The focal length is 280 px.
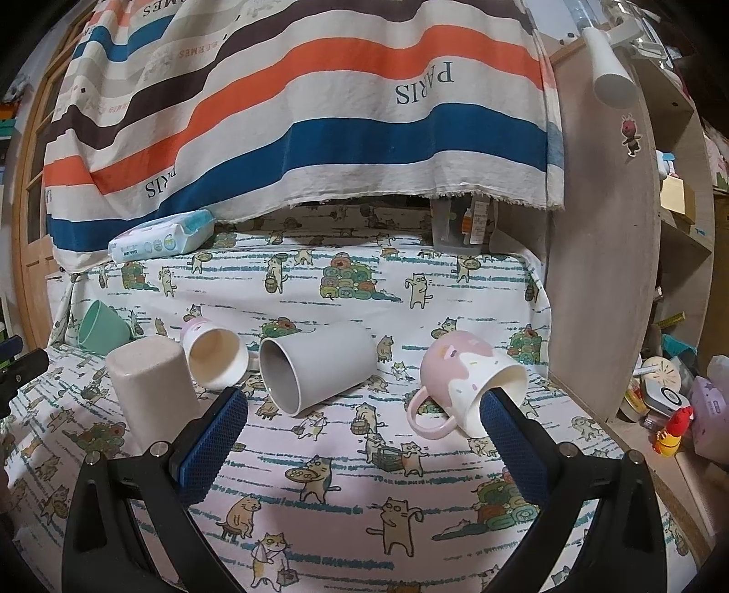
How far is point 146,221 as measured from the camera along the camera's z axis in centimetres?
44.9

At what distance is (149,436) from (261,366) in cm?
15.7

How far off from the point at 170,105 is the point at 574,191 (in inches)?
28.18

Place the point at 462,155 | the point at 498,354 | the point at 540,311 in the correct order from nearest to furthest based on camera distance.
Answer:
1. the point at 498,354
2. the point at 462,155
3. the point at 540,311

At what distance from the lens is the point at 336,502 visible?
0.169m

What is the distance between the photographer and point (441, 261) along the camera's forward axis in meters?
0.375

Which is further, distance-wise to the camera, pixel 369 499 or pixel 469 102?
pixel 469 102

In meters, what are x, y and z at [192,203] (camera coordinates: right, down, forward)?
(-0.323, -0.196, 0.429)

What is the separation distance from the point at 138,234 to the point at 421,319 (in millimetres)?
505

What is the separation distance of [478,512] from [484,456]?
2.63 inches

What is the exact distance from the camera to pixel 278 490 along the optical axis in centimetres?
17.6

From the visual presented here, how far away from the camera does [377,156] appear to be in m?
0.348

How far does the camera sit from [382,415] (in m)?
0.281

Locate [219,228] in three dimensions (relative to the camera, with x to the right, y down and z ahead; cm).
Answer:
(-28.6, -15.6, 48.5)

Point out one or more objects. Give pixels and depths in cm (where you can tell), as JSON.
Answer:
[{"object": "grey cup", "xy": [319, 365], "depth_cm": 25.9}, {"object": "pink-and-white cup", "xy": [214, 353], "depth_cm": 32.7}, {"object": "green mug", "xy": [103, 326]}, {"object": "pink-glazed mug", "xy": [469, 385], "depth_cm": 22.0}, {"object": "wooden panel", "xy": [602, 273], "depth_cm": 25.1}, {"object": "beige cup", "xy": [153, 392], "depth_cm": 14.9}]

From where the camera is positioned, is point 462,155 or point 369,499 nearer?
point 369,499

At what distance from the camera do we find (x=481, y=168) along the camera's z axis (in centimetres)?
27.7

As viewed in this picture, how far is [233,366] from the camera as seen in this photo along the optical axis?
326 mm
